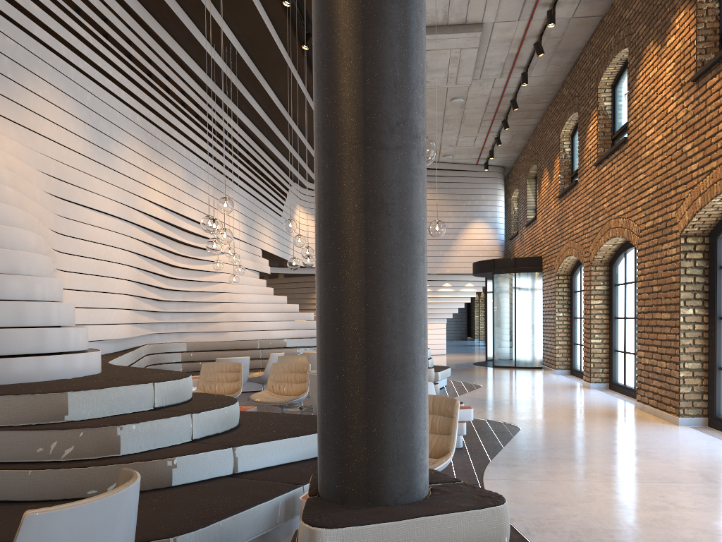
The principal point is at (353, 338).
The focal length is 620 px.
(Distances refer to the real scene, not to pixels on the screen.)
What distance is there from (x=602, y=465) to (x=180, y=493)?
12.2 feet

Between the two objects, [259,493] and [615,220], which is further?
[615,220]

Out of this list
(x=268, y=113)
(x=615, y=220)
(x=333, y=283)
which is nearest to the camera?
(x=333, y=283)

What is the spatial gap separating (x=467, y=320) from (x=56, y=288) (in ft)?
118

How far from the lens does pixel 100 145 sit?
274 inches

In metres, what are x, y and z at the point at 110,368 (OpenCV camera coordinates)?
(-1.97, 0.25, 5.02)

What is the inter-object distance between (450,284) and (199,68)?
12.6 m

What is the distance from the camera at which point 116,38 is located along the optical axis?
7.51 meters

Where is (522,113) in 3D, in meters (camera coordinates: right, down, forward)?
(4.03, -5.36, 14.87)

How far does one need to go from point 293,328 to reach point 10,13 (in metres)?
8.05

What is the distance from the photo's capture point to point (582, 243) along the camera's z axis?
11.5m

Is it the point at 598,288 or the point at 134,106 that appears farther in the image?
the point at 598,288

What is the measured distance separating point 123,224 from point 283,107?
659cm

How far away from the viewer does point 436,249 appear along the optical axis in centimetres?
1977

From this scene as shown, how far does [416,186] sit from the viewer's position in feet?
6.46

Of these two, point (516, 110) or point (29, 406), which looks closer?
point (29, 406)

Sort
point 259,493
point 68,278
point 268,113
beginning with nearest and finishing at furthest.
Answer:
point 259,493 → point 68,278 → point 268,113

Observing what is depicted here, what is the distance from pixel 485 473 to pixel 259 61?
862 centimetres

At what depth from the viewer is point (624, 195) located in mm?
9140

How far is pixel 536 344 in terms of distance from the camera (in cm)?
1537

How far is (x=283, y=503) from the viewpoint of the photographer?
3.30 m

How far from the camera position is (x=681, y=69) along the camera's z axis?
281 inches

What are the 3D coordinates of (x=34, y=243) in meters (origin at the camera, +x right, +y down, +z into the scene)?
(-2.44, -0.72, 4.76)
